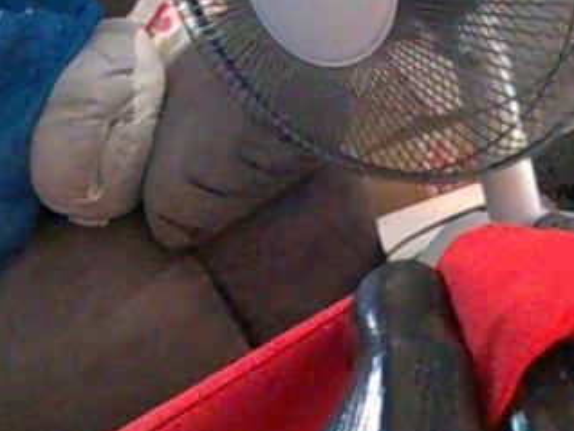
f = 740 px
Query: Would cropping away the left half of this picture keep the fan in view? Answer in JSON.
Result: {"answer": "yes"}
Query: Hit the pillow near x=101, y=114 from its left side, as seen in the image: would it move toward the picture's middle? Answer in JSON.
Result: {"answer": "yes"}
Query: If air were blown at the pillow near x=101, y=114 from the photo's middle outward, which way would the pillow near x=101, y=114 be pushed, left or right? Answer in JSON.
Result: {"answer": "left"}
